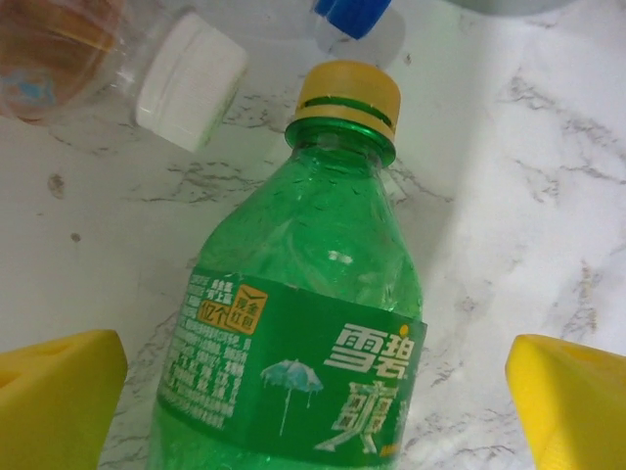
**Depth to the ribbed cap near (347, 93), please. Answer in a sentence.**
The distance between the camera and the ribbed cap near (347, 93) comes out to 9.9cm.

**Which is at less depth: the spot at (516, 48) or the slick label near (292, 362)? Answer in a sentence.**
When the spot at (516, 48) and the slick label near (292, 362) are compared by distance to the camera, the closer is the slick label near (292, 362).

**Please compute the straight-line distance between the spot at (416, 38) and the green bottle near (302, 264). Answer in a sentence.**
The estimated distance from the green bottle near (302, 264) to the spot at (416, 38) is 12.4cm.

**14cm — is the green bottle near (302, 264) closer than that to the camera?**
Yes

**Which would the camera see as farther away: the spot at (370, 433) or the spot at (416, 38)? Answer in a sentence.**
Seen from the camera, of the spot at (370, 433) and the spot at (416, 38) the further one is the spot at (416, 38).

